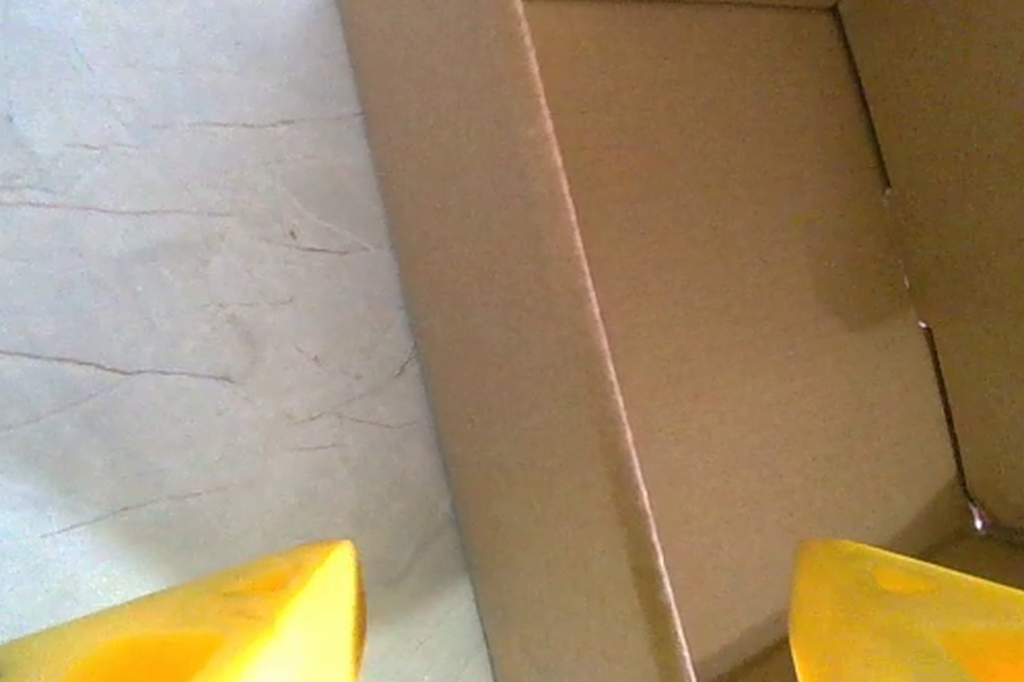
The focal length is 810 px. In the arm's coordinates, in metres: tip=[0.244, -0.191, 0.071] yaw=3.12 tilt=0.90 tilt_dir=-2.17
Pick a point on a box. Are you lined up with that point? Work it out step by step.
Box: pixel (734, 95)
Where the gripper would land, going straight down: (393, 558)
Error right in the picture ≈ 0.081 m
Error up in the picture ≈ 0.105 m
Picture right, in the arm's axes = (cos(yaw), sin(yaw)) = (cos(3.12), sin(3.12)) = (-1.000, 0.022)
Picture up, in the arm's axes = (-sin(yaw), cos(yaw)) = (-0.022, -1.000)
Move = error right × picture right + error up × picture up = 0.081 × (-1.000, 0.022) + 0.105 × (-0.022, -1.000) = (-0.083, -0.103) m
New position = tip + move = (0.244, -0.191) + (-0.083, -0.103) = (0.161, -0.294) m
Distance to move = √((-0.083)² + (-0.103)²) = 0.132 m
Lined up (within 0.02 m)? 0.132 ≥ 0.02, so no
